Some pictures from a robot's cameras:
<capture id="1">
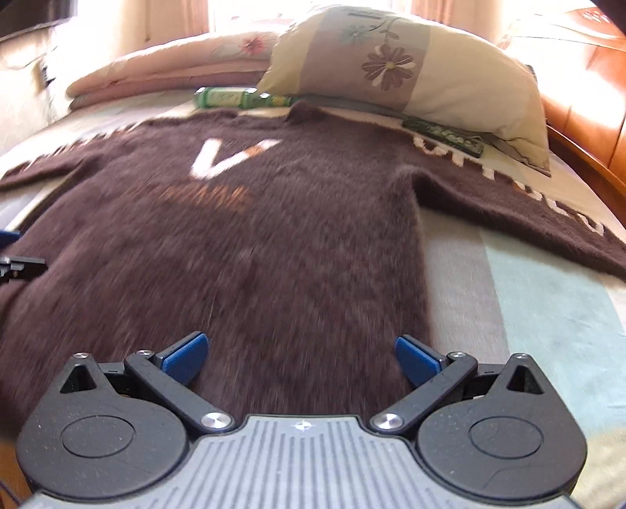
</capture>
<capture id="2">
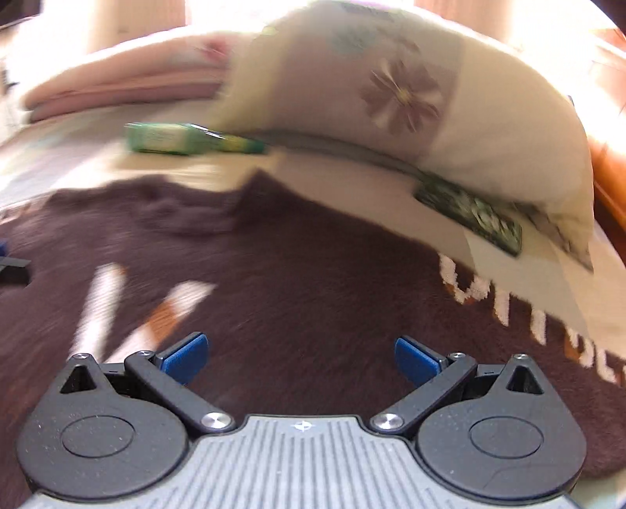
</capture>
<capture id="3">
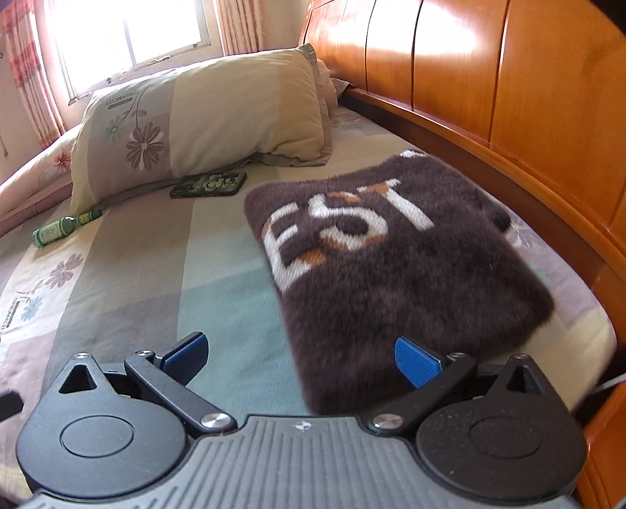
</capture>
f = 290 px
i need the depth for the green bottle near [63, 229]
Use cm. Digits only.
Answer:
56.7
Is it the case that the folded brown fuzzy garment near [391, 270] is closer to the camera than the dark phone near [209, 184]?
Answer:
yes
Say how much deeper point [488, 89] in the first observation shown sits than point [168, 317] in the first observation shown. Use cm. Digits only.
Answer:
28.5
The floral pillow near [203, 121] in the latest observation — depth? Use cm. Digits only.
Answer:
59.9
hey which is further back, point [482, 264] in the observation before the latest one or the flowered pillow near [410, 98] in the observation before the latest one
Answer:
flowered pillow near [410, 98] in the observation before the latest one
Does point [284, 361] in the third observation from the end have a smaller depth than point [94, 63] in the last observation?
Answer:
yes
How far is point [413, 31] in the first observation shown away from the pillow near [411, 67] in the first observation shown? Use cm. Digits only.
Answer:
11.2
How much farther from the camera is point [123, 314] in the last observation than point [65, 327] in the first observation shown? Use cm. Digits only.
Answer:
19.9
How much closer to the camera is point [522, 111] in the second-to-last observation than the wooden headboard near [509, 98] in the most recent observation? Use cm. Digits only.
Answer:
14.8
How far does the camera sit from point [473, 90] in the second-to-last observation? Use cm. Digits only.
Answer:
31.2
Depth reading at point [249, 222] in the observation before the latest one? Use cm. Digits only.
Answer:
27.0
